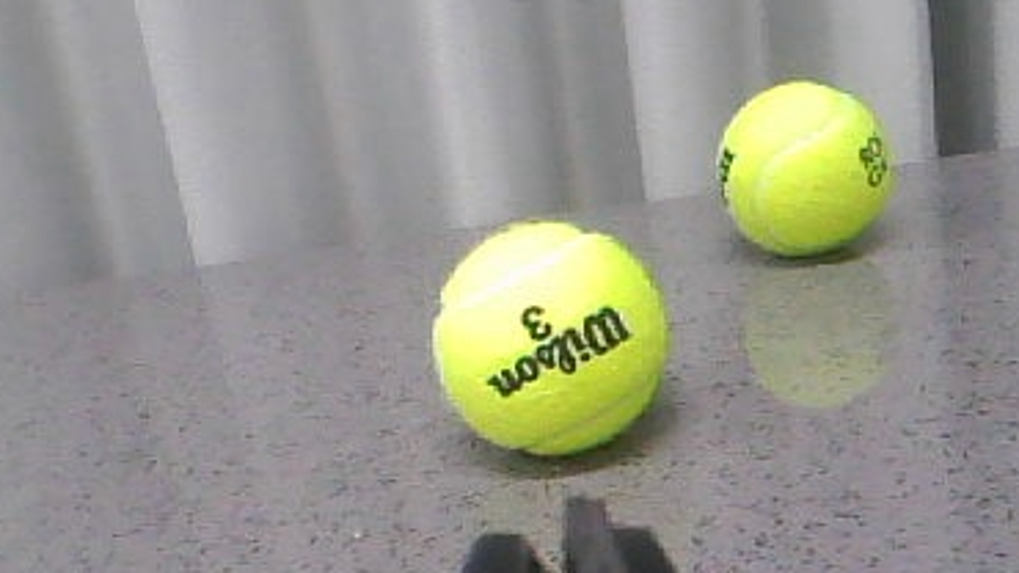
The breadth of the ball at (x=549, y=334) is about 6.4 cm.
